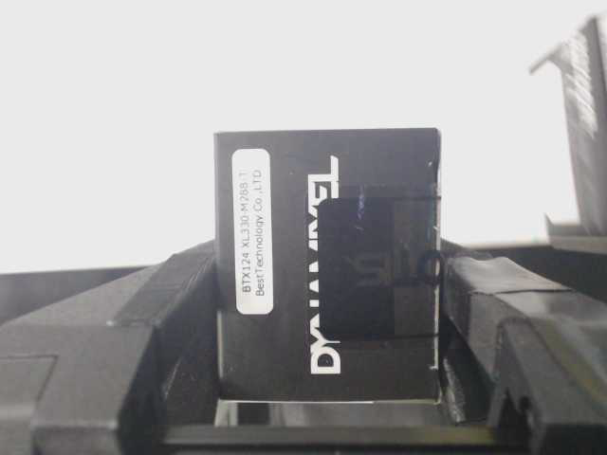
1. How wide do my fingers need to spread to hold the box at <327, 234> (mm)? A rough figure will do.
48
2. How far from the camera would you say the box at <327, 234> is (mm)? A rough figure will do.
134
